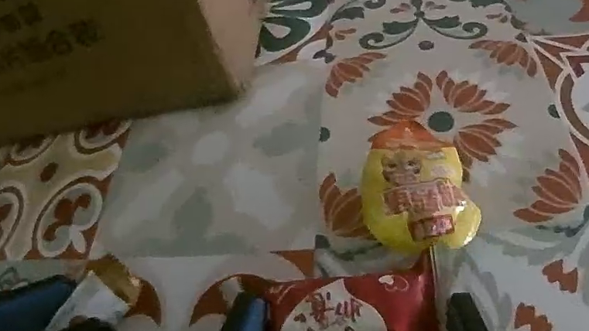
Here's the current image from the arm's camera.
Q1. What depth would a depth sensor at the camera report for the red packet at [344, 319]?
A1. I'd estimate 113mm.

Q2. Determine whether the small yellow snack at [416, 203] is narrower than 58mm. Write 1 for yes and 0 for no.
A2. 1

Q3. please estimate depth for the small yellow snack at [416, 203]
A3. Roughly 133mm.

